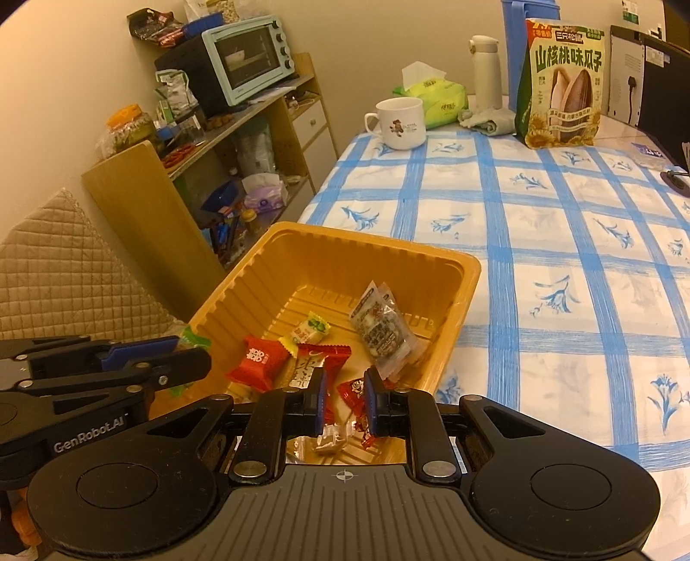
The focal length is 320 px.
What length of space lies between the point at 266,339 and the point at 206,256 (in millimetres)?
592

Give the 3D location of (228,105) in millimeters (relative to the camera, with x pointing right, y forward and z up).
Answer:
(-375, 862, 625)

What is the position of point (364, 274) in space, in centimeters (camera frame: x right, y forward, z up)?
(1.9, 30.7, 2.3)

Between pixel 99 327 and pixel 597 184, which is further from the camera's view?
pixel 99 327

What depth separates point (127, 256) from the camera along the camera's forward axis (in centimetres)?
90.2

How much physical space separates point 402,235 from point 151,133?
2.783 ft

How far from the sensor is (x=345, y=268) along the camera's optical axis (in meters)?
0.315

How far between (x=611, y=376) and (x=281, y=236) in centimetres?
35.2

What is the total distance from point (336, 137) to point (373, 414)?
150.0cm

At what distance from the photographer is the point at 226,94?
0.835 m

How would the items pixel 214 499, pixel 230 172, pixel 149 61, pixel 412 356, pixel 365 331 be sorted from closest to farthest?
pixel 214 499 < pixel 412 356 < pixel 365 331 < pixel 149 61 < pixel 230 172

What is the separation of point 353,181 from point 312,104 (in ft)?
3.018

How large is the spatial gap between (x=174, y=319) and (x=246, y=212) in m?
0.399

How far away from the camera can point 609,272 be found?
0.272 meters

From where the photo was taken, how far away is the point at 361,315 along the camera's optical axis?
288 millimetres

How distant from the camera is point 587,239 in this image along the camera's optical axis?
0.310 meters

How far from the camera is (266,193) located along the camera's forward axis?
1038 millimetres

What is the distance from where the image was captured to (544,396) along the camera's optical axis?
21.8 cm

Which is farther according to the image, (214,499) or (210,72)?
(210,72)

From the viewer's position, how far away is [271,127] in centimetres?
105.5

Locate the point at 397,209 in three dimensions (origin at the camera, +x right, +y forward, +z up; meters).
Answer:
(0.071, 0.415, 0.118)

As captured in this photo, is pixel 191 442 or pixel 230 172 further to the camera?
pixel 230 172

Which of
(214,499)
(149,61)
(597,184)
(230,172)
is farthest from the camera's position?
(230,172)
